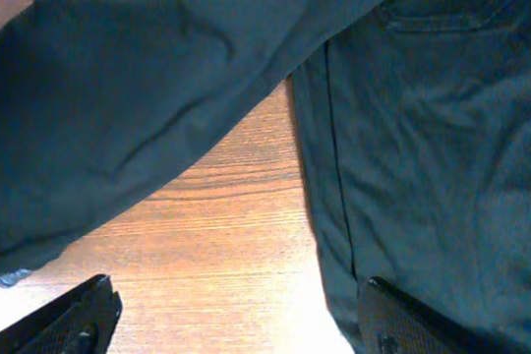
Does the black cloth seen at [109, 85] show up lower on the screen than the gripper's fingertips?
no
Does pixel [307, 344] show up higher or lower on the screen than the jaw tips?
lower
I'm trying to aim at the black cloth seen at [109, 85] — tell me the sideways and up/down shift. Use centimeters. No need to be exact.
left: 11 centimeters, up: 3 centimeters
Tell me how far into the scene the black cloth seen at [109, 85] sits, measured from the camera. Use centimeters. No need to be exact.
28 centimeters
